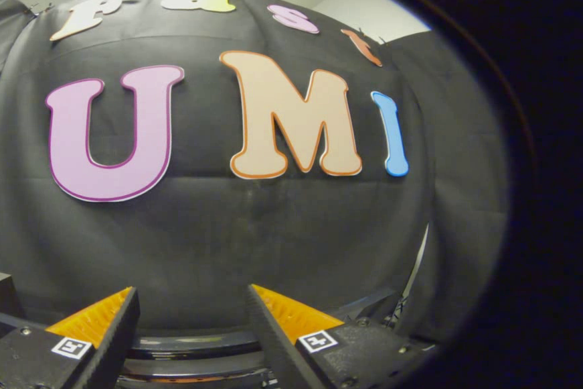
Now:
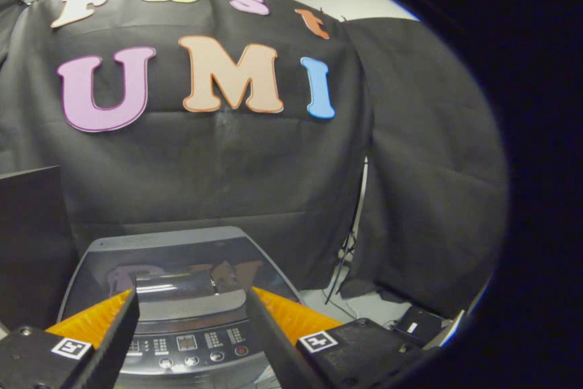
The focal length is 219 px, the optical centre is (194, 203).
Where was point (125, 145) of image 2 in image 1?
[135, 228]
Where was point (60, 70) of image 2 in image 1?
[50, 99]
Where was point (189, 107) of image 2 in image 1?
[239, 171]
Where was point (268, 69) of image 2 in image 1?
[342, 108]
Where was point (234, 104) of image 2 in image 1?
[305, 166]
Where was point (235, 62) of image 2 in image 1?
[303, 94]
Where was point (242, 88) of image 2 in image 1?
[315, 138]
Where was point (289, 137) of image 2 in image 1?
[366, 208]
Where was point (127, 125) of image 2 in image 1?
[140, 195]
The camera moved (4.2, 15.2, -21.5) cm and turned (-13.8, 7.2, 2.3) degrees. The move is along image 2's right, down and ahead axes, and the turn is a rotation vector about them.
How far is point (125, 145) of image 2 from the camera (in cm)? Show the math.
Match in image 1: (135, 228)
Lens distortion: too large to triangulate
Estimated depth ≈ 59.0 cm
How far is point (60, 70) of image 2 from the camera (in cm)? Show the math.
Match in image 1: (50, 99)
Lens distortion: too large to triangulate
Estimated depth ≈ 46.1 cm
